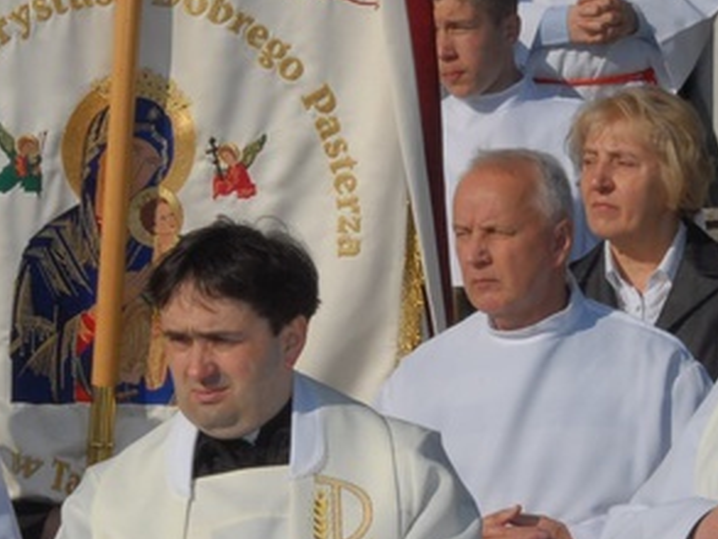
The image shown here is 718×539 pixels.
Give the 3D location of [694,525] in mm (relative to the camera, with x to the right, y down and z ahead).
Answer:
(643, 491, 10714)

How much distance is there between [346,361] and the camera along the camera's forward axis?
13.2m

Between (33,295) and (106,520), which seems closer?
(106,520)

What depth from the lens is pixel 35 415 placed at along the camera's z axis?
12.9m

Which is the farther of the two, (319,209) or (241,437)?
(319,209)

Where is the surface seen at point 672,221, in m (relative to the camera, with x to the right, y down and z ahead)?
(0.77, -0.12, 13.82)

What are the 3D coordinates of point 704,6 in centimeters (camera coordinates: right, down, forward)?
(109, -83, 1762)

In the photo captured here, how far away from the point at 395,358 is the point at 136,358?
2.40ft

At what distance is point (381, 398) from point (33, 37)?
1.16 metres

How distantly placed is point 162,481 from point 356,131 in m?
2.55

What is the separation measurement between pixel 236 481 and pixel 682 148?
131 inches

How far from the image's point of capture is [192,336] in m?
10.5

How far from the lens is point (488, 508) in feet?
41.8

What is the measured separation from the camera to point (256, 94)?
13034 millimetres

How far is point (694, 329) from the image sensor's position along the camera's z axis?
13665 mm

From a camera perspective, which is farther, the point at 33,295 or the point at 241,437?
the point at 33,295

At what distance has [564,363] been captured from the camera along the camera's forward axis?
12.8 metres

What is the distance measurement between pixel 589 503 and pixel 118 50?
1479 mm

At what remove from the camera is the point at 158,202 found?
12.9 m

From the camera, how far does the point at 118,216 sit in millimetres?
12544

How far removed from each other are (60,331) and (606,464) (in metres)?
1.30
